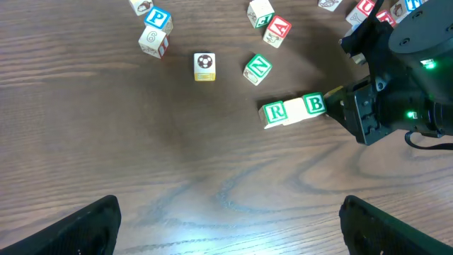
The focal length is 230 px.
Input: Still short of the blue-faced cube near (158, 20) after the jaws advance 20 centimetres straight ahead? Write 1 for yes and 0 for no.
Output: 1
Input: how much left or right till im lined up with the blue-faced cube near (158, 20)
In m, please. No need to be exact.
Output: left 0.10 metres
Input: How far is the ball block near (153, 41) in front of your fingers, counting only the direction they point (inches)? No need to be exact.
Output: 11 inches
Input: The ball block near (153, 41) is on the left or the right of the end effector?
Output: left
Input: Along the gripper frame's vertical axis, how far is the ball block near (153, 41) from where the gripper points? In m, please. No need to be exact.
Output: up 0.04 metres
